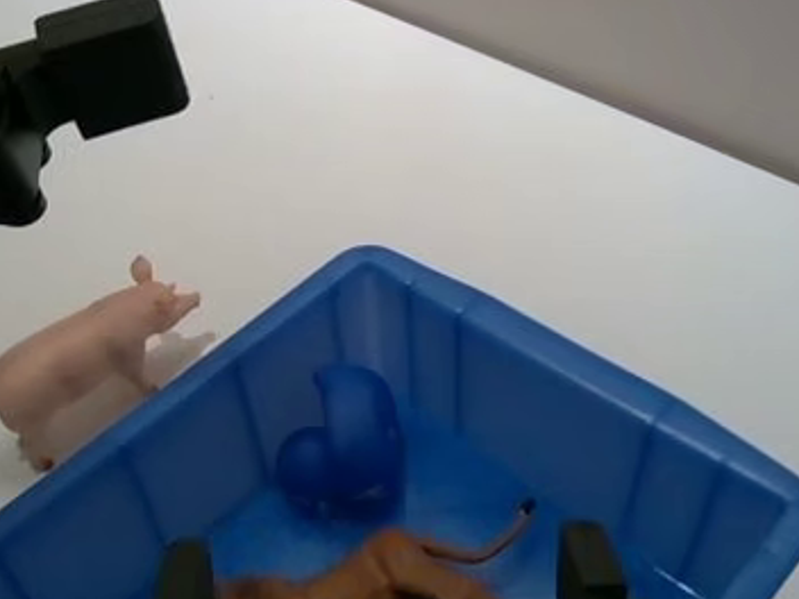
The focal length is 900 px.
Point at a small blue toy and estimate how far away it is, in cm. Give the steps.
Location: (346, 463)
Endpoints: (340, 366), (340, 509)
Size in pixels = 509 - 366 = 143 px
Physical size: about 5.2 cm
Distance from the camera = focal length * physical size / size in pixels = 900 * 5.2 / 143 = 32.7 cm
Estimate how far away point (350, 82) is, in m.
0.543
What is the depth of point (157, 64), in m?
0.132
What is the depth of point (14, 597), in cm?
26.8
